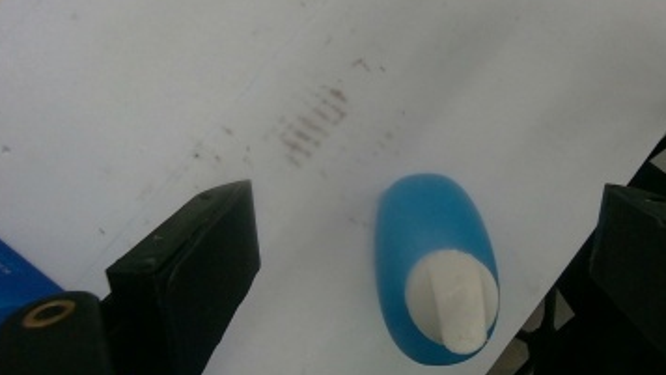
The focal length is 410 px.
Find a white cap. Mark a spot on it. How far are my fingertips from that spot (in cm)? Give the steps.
Where the fingertips would meet: at (417, 200), depth ≈ 11.4 cm
White cap: at (452, 288), depth ≈ 13.8 cm
Ahead = object depth − fingertip depth = 13.8 − 11.4 = 2.4 cm
Right of the fingertips ≈ 1.4 cm
Down from the fingertips ≈ 3.2 cm
Straight-line distance = √(ahead² + right² + down²) = √(2.4² + 1.4² + 3.2²) = 4.2 cm
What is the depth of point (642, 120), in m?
0.355
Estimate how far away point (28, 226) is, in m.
0.317
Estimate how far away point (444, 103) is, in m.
0.346
